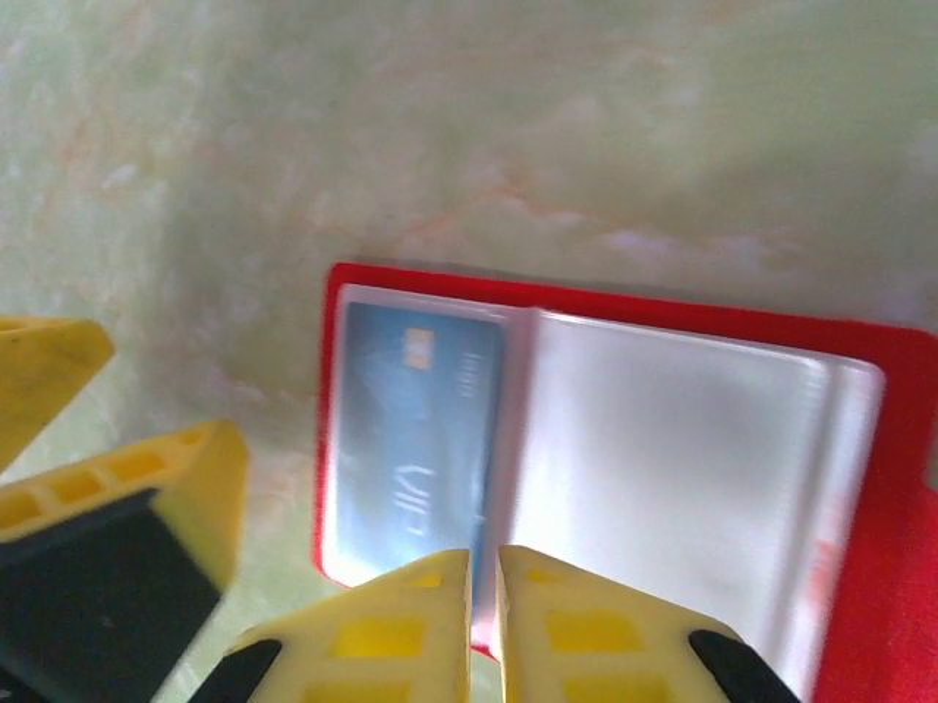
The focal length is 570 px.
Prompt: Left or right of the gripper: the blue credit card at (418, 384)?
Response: left

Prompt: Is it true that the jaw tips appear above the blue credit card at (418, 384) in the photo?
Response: no

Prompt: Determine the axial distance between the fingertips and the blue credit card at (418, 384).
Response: 7 cm

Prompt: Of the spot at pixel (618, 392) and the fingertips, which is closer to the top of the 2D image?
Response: the spot at pixel (618, 392)

